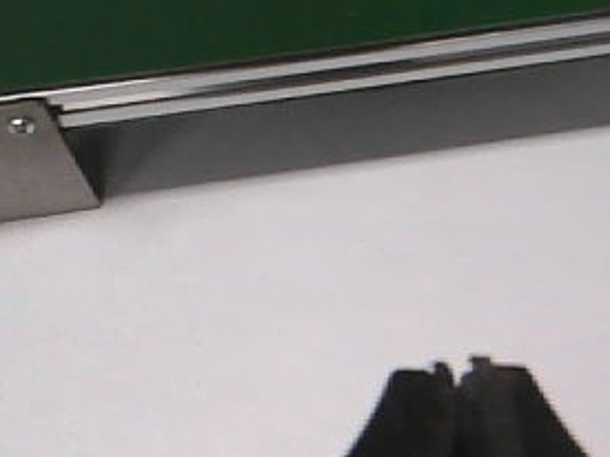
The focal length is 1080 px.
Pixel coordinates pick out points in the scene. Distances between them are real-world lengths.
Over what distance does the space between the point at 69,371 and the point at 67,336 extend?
0.040ft

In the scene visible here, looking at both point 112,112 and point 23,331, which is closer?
point 112,112

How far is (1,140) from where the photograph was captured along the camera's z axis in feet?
1.119

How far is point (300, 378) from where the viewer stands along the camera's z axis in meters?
0.357

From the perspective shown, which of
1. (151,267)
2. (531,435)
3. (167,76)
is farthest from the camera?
(151,267)

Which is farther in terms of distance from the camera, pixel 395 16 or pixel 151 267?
pixel 151 267

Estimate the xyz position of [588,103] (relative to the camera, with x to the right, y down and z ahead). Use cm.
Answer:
(10.4, -4.6, 39.1)

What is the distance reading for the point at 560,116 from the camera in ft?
1.277

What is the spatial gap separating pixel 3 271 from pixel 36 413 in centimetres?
5.1

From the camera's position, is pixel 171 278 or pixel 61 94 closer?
pixel 61 94

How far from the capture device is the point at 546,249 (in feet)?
1.207

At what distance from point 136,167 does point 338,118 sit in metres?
0.073

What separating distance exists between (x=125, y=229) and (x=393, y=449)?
29.2cm

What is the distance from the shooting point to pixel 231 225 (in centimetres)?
38.2

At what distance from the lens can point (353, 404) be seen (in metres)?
0.351

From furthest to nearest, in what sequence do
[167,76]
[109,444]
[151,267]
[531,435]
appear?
[151,267] → [109,444] → [167,76] → [531,435]

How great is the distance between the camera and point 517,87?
1.299ft

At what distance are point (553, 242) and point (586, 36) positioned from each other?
77 millimetres

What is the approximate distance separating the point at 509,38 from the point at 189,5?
97 millimetres

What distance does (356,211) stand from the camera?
38.0 cm

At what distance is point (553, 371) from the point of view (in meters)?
0.350

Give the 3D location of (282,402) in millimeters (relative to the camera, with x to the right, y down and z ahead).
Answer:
(-7, 55, 354)

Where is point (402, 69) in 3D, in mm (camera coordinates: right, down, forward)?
(30, -49, 333)
